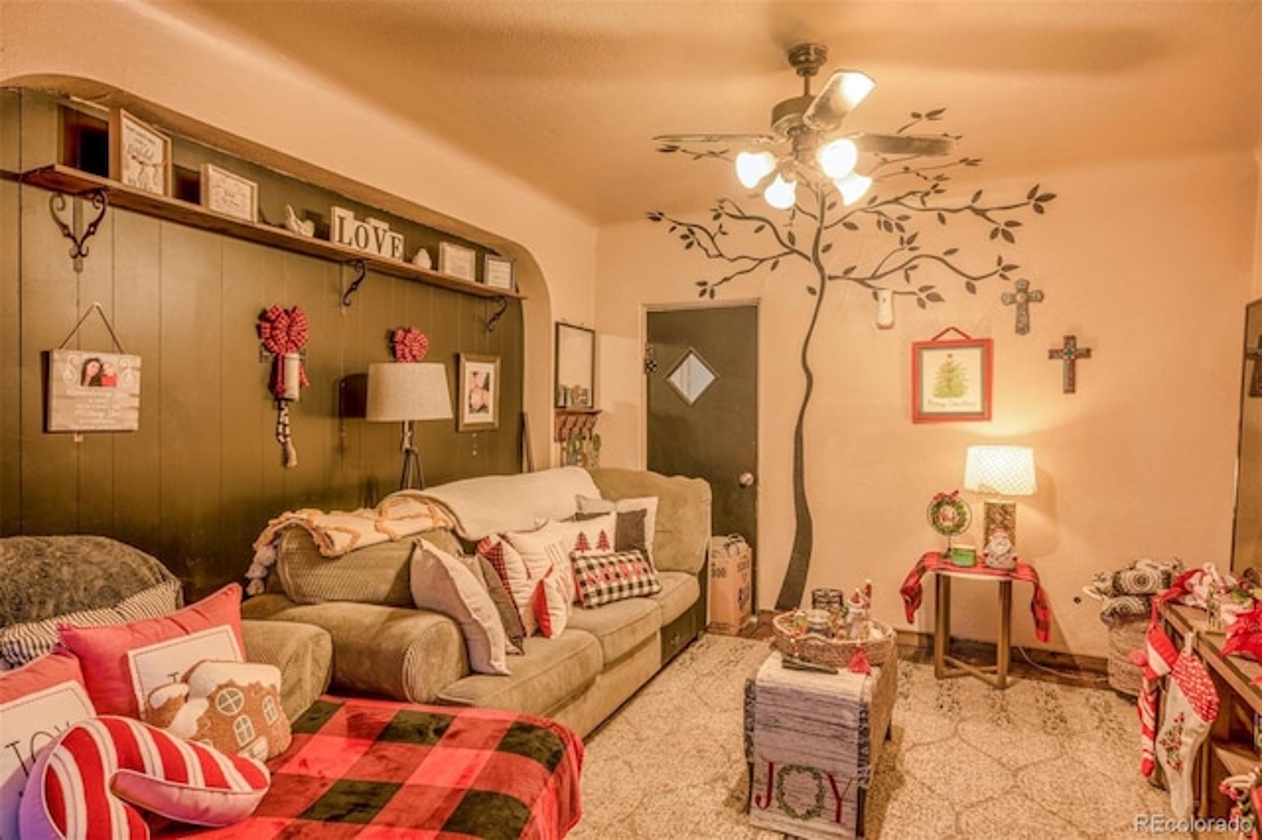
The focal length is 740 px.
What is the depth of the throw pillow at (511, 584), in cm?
290.0
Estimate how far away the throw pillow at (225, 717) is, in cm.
175.3
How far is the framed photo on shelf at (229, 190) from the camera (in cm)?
252.6
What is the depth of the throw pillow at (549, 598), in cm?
290.8
